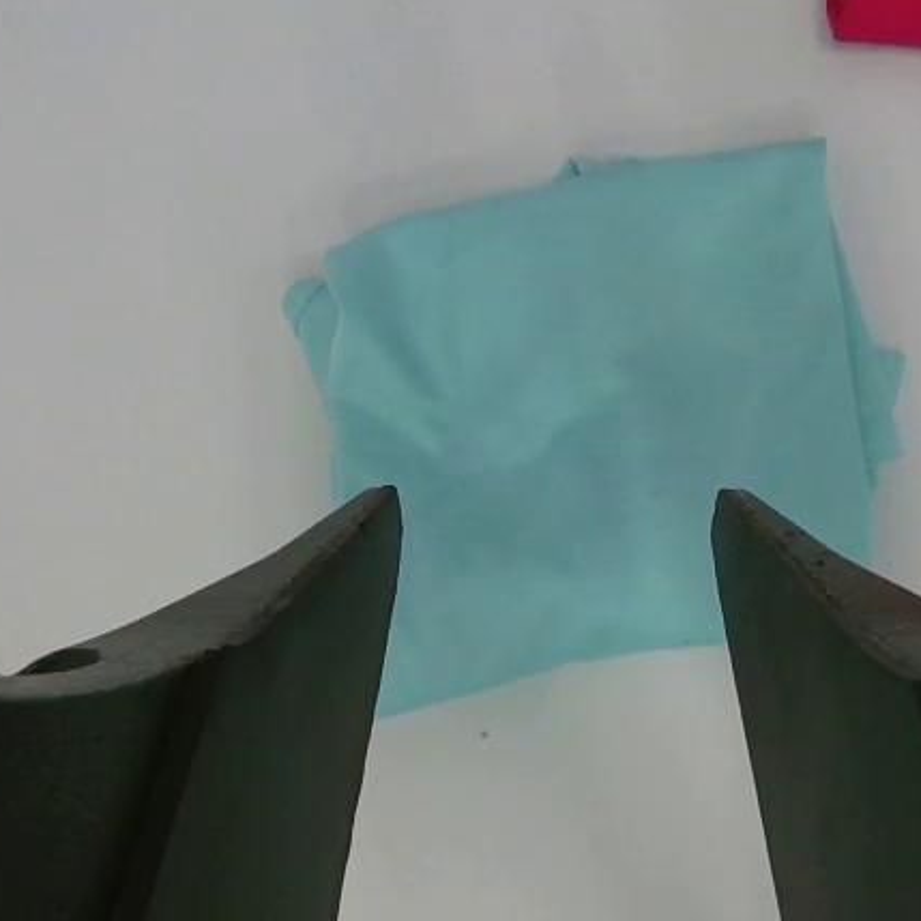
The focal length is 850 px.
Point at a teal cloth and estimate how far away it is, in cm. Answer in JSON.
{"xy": [617, 342], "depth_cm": 34.9}
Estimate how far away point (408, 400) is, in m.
0.351
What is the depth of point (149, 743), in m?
0.061
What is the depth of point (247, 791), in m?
0.080
